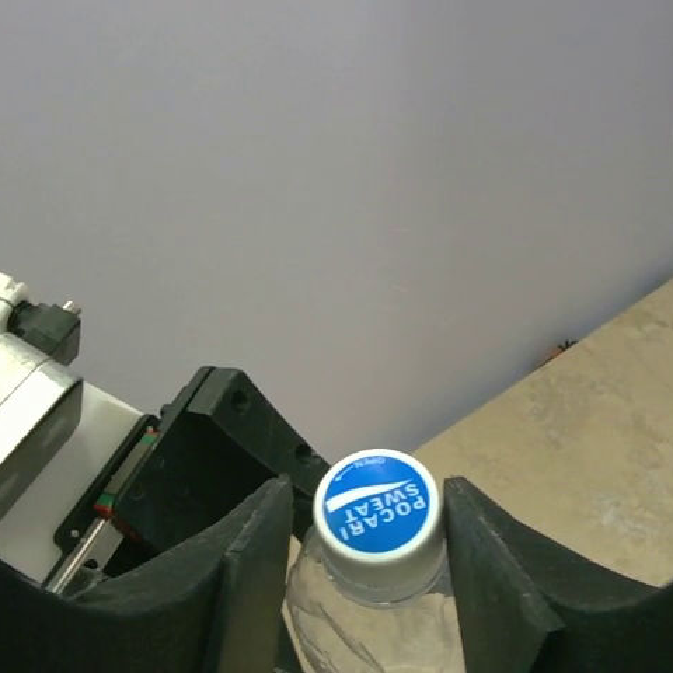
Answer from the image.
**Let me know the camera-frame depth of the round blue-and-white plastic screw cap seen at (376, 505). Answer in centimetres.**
13.6 cm

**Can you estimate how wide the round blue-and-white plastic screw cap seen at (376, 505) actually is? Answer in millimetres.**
27 mm

